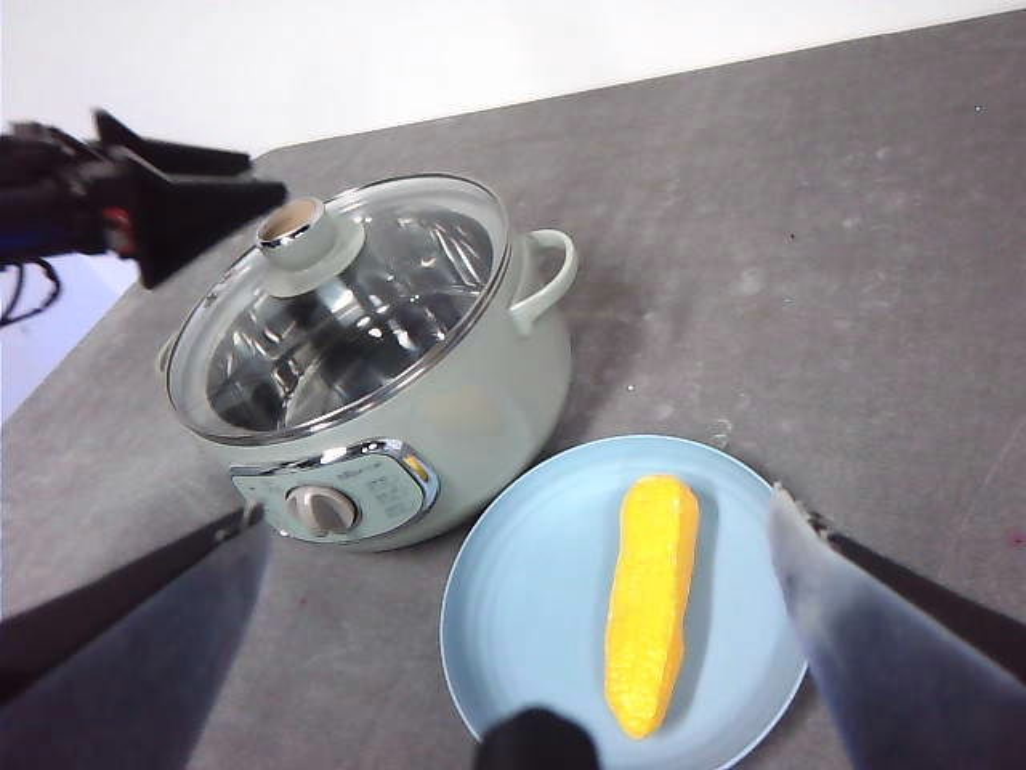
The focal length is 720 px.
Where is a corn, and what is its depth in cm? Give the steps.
Position in the image: (650, 599)
Opposite edges: (632, 738), (665, 476)
Size in pixels = √((665 - 632)² + (738 - 476)²) = 264 px
Actual size ≈ 13.1 cm
Depth = focal length × actual size / size in pixels = 720 × 13.1 / 264 = 35.7 cm
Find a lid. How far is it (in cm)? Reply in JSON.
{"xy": [345, 305], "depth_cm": 52.7}
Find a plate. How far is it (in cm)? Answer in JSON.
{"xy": [513, 626], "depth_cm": 40.5}
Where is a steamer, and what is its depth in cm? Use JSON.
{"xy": [465, 401], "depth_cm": 40.0}
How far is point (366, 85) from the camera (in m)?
0.91
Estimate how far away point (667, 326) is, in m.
0.53
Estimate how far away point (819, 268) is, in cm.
51.2
